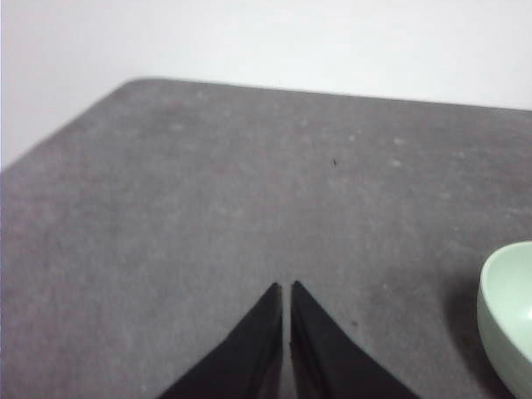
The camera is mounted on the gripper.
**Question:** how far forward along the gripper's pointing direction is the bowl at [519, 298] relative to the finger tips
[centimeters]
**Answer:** 12.3 cm

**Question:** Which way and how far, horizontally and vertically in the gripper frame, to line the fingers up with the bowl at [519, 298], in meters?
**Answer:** 0.155 m to the right / 0.086 m down

